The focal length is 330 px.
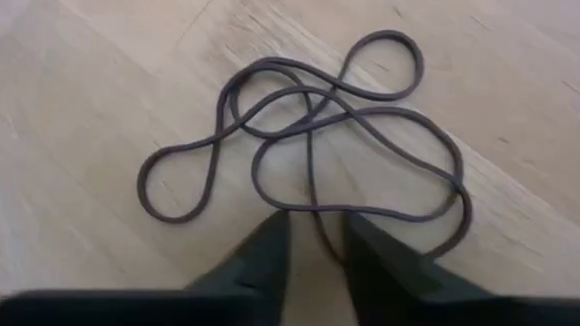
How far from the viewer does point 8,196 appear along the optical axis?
110 mm

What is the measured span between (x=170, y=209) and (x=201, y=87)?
4.2 cm

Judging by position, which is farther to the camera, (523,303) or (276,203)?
(276,203)

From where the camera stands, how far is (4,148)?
0.366 feet

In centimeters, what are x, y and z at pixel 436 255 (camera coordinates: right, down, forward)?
(4.5, 2.8, 10.0)

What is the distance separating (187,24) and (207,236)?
0.238 feet

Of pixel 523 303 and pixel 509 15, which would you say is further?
pixel 509 15

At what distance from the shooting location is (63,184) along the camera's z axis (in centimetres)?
10.9

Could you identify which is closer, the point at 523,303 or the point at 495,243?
the point at 523,303

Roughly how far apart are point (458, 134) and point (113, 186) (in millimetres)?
114

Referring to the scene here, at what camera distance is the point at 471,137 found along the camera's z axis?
10.4 cm

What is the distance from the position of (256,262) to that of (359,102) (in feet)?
0.209

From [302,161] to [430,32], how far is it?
6.0cm

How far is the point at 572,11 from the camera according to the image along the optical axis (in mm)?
106

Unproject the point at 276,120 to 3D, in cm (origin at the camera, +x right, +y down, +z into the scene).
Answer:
(-0.4, -1.4, 10.8)

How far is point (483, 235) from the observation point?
0.101m

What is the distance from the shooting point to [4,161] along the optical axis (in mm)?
111

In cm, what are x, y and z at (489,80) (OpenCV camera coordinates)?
(6.4, -2.7, 10.5)

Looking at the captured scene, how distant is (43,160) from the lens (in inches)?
4.34

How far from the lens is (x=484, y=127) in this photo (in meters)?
0.104

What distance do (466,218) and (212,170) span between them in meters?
0.082
